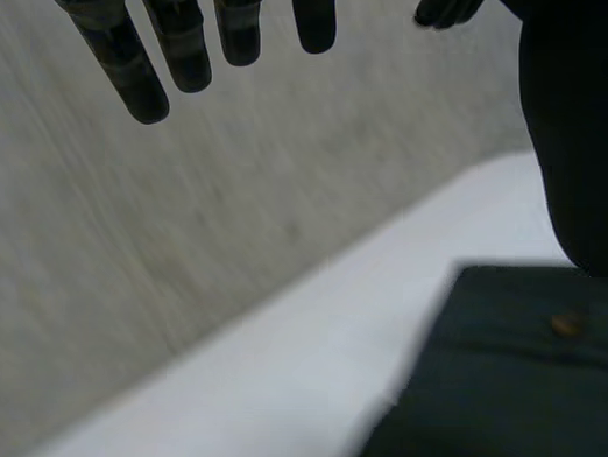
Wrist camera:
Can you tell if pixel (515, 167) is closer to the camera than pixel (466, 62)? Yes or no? Yes
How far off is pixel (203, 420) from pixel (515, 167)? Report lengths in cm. About 60.2 cm, straight-line.
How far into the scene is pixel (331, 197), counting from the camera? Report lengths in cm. 70.6 cm, roughly.
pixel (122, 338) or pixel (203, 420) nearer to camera Pretty sure it's pixel (203, 420).
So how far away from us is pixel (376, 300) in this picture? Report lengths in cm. Looks like 48.9 cm.
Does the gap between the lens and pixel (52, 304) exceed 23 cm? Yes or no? Yes
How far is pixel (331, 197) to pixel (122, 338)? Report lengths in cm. About 34.8 cm, straight-line.
